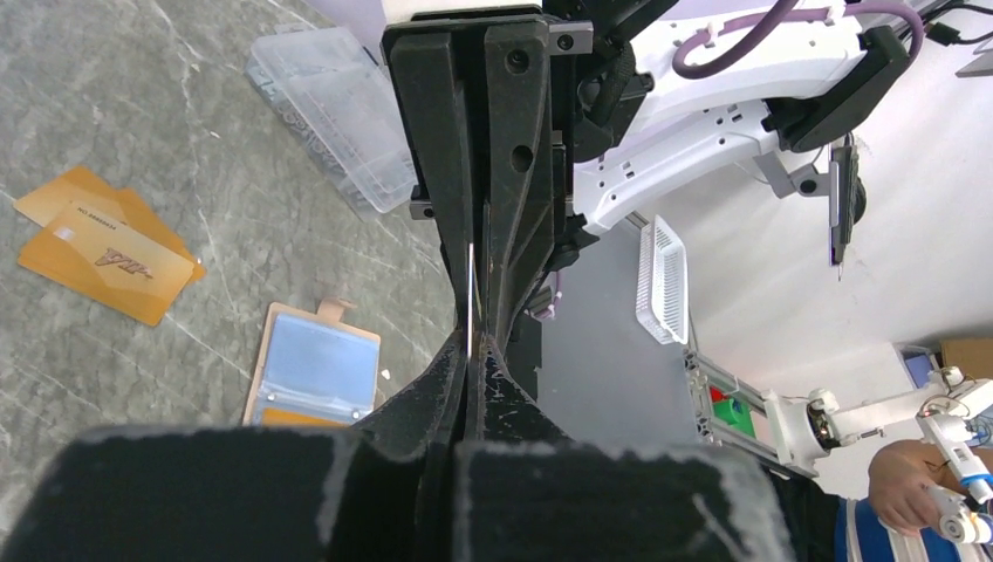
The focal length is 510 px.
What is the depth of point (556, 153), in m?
0.21
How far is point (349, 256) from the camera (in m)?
0.50
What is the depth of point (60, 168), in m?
0.35
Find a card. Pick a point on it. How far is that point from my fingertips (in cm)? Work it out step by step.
Where the fingertips would meet: pixel (474, 343), depth ≈ 14.9 cm
Card: pixel (88, 252), depth ≈ 34.2 cm
Forward = object depth − fingertip depth = 34.2 − 14.9 = 19.3 cm
Right of the fingertips ≈ -27.3 cm
Down from the fingertips ≈ -3.9 cm
Total distance = √(forward² + right² + down²) = √(19.3² + (-27.3)² + (-3.9)²) = 33.7 cm
